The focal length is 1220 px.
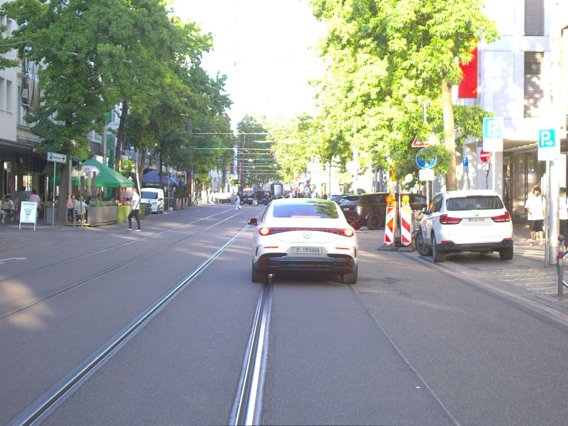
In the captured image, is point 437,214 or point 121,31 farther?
point 121,31

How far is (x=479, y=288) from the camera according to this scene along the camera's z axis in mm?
20920

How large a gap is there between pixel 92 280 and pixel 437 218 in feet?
40.7

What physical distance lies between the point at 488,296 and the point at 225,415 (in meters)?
11.1

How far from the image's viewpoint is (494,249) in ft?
96.1

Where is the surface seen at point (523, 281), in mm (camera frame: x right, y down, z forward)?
(4398, 1249, 22360)

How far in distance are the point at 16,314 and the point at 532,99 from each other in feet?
126

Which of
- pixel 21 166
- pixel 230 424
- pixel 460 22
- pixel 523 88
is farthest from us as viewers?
pixel 21 166

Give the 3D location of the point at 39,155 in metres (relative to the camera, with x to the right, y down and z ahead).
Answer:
(-13.65, -3.19, 67.89)

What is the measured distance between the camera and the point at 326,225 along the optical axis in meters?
19.9

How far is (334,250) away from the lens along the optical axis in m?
19.6

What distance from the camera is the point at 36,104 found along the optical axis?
6716cm

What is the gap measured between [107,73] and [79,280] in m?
35.6

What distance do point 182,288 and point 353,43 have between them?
38.0 metres

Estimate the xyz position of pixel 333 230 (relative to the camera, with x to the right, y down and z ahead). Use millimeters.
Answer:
(816, 289, 19854)

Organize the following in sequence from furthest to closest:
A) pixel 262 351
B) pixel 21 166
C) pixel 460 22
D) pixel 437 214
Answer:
pixel 21 166, pixel 460 22, pixel 437 214, pixel 262 351

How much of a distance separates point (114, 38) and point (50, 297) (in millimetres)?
40561

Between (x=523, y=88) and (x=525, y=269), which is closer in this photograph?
(x=525, y=269)

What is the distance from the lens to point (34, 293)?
1824cm

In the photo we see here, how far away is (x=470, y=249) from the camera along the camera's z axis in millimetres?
29310

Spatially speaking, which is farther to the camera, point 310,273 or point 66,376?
point 310,273

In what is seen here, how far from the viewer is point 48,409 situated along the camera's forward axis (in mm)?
8535

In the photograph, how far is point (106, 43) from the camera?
178 ft
